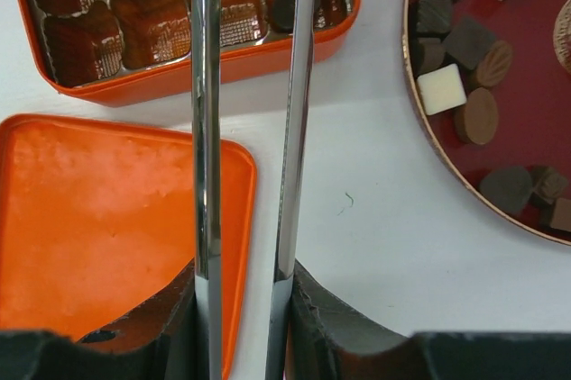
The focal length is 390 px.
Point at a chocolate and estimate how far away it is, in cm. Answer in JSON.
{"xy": [476, 116], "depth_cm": 25.8}
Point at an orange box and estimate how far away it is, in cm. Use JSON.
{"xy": [262, 58], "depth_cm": 23.5}
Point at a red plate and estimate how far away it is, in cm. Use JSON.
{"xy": [564, 116], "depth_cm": 27.5}
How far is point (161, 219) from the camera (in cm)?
27.9
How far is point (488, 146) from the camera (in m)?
0.274
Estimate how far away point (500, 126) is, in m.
0.274
